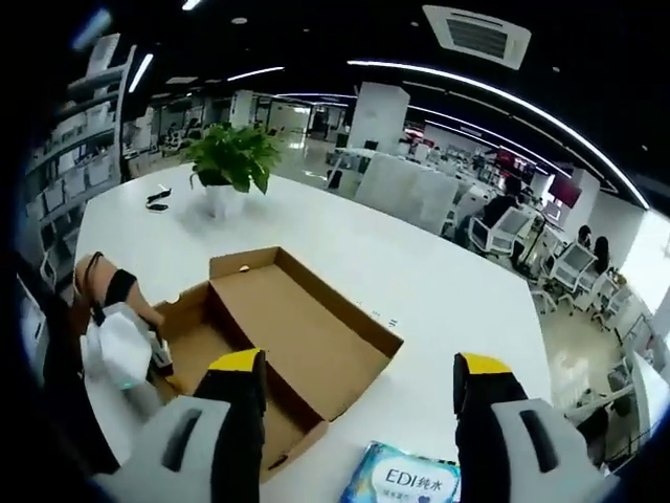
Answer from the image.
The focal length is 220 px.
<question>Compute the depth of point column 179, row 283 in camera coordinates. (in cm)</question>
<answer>Its depth is about 30.5 cm.</answer>
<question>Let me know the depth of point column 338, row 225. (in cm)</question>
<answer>57.3 cm.</answer>
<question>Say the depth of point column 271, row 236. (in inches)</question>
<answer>I'd say 18.4 in.</answer>
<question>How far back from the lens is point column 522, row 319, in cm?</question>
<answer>About 51.8 cm from the camera.</answer>
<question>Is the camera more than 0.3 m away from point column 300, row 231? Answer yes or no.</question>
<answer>yes</answer>
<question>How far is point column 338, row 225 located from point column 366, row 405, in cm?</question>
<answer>~42.7 cm</answer>
